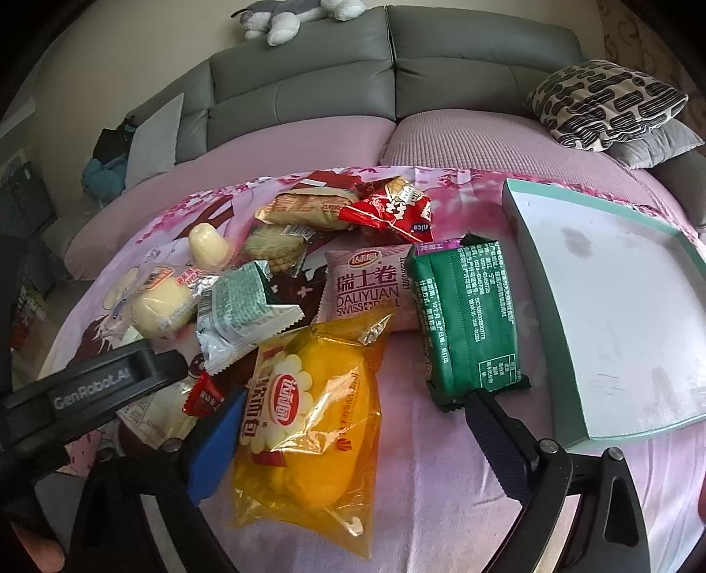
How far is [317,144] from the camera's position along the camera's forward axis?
48.0cm

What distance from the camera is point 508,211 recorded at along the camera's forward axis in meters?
0.205

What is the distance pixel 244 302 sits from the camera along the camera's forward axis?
15.3 cm

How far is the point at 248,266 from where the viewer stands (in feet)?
0.597

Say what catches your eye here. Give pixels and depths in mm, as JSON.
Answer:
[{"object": "yellow bag", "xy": [308, 423], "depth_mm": 90}]

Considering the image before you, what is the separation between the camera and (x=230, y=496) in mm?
104

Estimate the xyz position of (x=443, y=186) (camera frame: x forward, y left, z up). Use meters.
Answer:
(0.266, -0.094, 0.137)

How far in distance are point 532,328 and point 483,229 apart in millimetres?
103

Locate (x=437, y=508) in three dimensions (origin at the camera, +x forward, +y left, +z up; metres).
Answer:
(0.092, -0.034, -0.086)

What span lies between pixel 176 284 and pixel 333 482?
0.175m

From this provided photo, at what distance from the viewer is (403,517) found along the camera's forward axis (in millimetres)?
92

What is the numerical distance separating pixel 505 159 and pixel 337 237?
30.7 cm

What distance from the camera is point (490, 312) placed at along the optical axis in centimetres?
10.6

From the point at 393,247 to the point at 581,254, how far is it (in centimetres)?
17.2

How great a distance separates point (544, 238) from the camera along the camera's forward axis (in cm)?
18.8

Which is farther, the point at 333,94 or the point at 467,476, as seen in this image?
the point at 333,94

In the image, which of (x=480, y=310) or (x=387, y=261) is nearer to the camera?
(x=480, y=310)

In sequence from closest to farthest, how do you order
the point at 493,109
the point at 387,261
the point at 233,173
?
the point at 387,261 → the point at 233,173 → the point at 493,109
